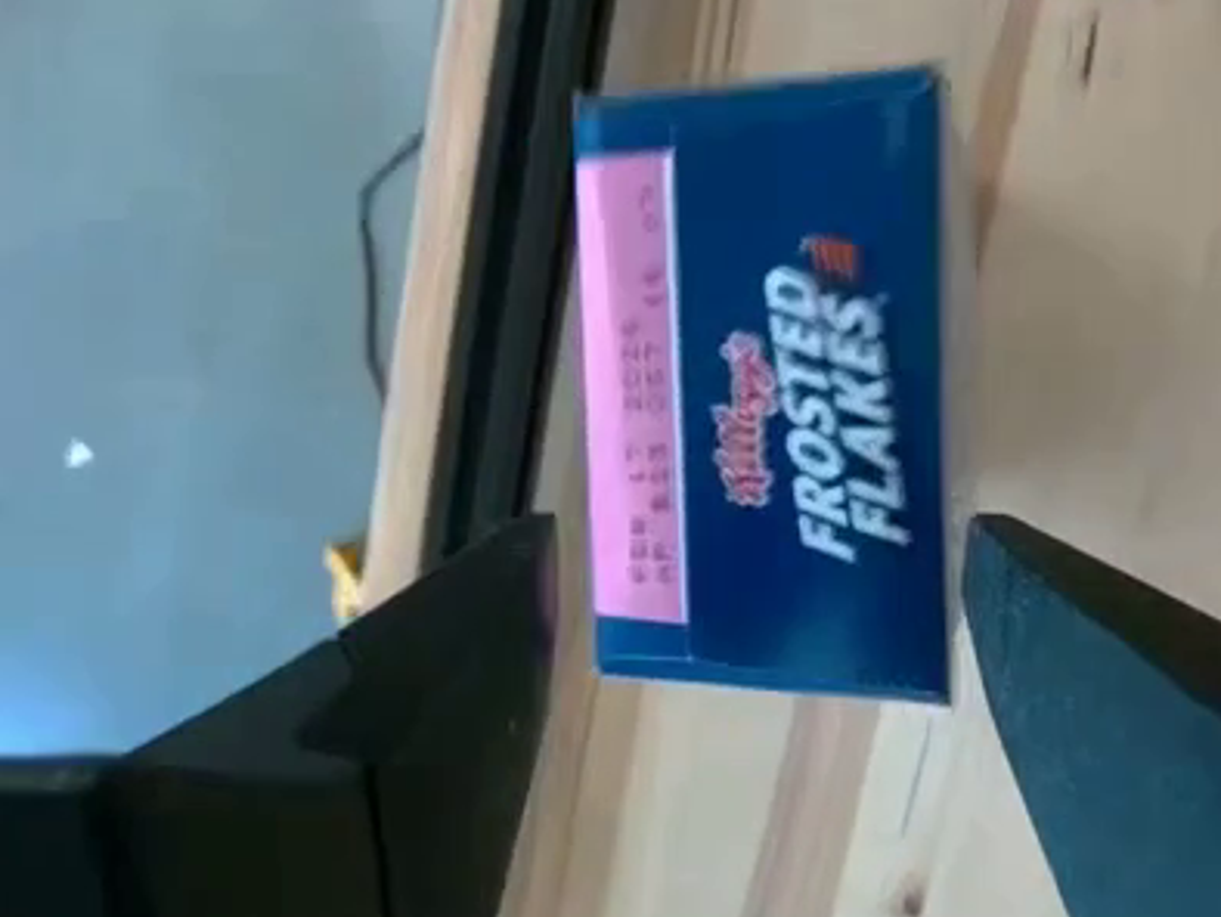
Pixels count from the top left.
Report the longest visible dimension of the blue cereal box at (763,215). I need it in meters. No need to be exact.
About 0.07m.
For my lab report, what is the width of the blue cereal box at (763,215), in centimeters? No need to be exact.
About 4cm.
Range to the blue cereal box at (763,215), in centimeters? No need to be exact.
About 11cm.
